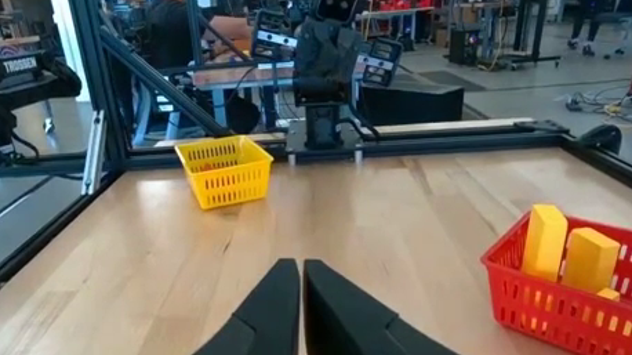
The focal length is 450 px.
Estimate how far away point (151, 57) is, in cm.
198.0
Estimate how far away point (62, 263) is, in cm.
49.7
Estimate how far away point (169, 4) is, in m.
1.95
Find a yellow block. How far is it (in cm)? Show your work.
Pixel: (547, 232)
Opposite edges: (539, 276), (551, 205)
Span in pixels = sqrt((551 - 539)^2 + (276 - 205)^2) = 72 px
Physical span ≈ 5.0 cm
Depth = focal length * physical span / span in pixels = 450 * 5.0 / 72 = 31.2 cm
